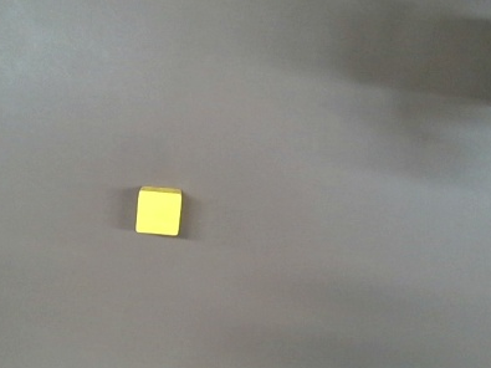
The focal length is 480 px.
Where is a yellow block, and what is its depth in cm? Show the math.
Pixel: (158, 204)
Edge pixels: (157, 234), (160, 187)
Apparent span = sqrt((160 - 157)^2 + (234 - 187)^2) = 47 px
Physical span: about 5.5 cm
Distance from the camera = focal length * physical span / apparent span = 480 * 5.5 / 47 = 56.2 cm
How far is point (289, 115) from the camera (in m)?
0.584
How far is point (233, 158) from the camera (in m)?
0.594
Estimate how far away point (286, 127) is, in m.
0.587
